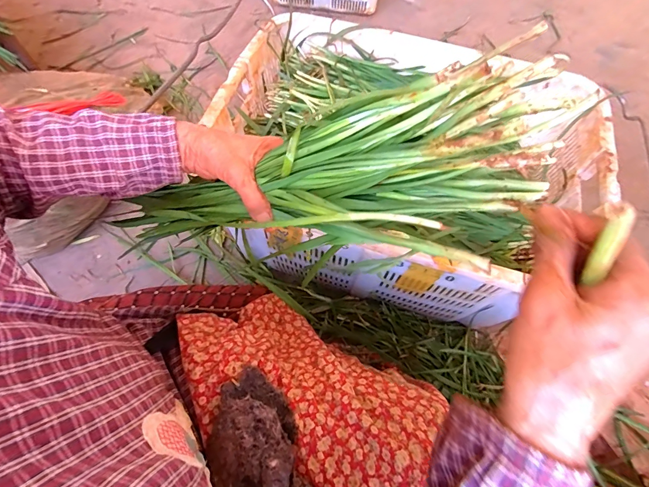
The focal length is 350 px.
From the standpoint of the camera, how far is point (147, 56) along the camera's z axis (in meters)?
1.24

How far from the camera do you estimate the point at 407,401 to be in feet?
1.26

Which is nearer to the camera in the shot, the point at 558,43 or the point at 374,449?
the point at 374,449

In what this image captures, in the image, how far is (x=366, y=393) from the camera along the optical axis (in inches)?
15.45

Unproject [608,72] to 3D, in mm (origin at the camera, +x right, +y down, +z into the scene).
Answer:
(1061, -638, 1293)

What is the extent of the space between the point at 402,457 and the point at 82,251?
91.8 centimetres

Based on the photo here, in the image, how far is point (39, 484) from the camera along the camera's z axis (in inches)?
5.88

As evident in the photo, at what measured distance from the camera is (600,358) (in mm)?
163

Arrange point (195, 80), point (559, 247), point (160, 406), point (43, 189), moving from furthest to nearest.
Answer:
point (195, 80), point (43, 189), point (160, 406), point (559, 247)

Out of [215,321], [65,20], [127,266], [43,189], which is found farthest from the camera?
[65,20]

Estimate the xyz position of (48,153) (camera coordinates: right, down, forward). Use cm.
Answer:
(-24.4, -8.0, 30.7)

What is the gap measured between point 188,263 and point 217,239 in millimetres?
93

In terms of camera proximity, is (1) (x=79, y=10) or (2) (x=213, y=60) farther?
(1) (x=79, y=10)

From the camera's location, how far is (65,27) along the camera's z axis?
135.1cm

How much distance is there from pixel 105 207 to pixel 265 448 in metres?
0.79

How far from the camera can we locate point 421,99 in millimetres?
216

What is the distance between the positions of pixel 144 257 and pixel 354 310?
54.3 centimetres

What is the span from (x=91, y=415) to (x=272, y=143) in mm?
252

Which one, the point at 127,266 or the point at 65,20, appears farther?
the point at 65,20

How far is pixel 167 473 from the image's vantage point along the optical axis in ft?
0.64

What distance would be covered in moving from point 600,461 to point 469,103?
76.8 centimetres

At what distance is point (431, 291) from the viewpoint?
61.7 centimetres

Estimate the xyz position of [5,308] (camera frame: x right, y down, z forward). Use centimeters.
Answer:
(-16.8, 3.4, 18.2)
